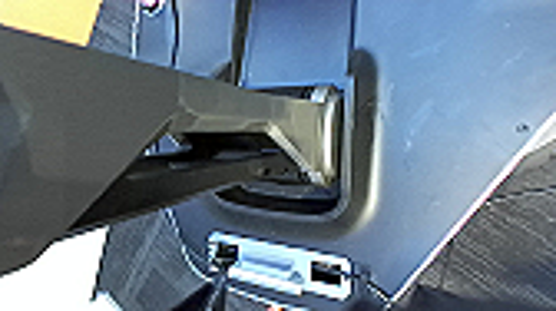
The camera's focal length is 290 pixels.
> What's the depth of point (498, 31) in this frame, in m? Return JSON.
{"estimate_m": 0.323}
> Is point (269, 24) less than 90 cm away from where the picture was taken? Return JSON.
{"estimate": true}
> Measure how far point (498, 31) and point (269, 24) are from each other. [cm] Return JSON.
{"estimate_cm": 31.0}
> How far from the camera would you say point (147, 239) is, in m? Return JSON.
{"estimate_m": 1.002}
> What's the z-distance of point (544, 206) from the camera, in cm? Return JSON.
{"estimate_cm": 53.1}
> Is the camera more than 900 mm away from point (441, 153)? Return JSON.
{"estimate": false}
